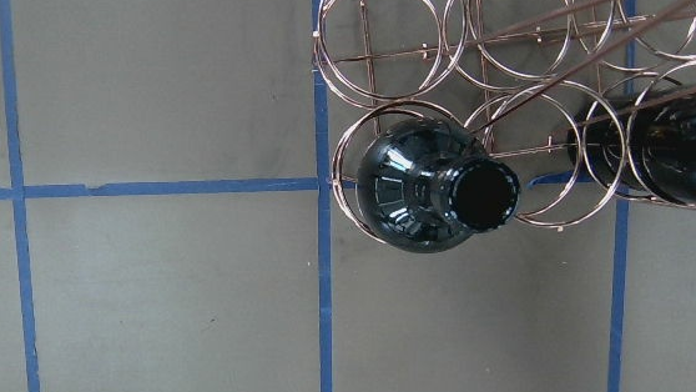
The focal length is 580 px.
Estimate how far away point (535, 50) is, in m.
0.44
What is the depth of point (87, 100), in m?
0.45
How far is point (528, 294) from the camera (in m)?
0.47
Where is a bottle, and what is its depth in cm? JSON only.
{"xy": [432, 190], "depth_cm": 23.6}
